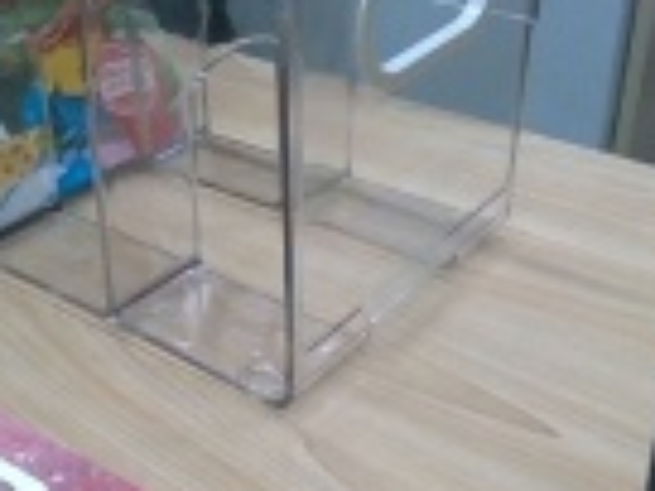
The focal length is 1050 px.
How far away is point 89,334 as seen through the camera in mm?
366

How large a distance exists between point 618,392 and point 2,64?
26.6 cm

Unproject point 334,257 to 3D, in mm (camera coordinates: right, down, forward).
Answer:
(1, 4, 328)

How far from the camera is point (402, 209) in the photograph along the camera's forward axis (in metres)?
0.345

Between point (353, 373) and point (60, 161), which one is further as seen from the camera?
point (60, 161)

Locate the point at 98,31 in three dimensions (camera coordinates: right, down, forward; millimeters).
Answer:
(-71, -66, 326)

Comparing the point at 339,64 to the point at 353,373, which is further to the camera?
the point at 353,373

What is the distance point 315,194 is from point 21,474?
0.381ft

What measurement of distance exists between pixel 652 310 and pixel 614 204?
0.078 m

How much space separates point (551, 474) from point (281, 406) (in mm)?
84

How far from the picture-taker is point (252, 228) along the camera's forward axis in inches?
16.84

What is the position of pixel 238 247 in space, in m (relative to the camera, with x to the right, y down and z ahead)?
(-0.036, 0.001, 0.416)

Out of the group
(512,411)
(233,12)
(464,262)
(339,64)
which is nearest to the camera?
(339,64)

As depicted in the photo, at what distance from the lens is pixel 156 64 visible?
1.140 ft

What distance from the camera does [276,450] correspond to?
31.4 centimetres

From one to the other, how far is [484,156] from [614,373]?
0.287 ft

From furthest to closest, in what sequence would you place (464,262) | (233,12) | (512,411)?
(464,262)
(233,12)
(512,411)

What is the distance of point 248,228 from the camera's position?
0.428m

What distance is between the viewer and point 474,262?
0.409m

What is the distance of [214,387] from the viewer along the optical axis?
13.35 inches

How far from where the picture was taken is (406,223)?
1.161 feet

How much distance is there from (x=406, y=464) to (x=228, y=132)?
0.793 feet
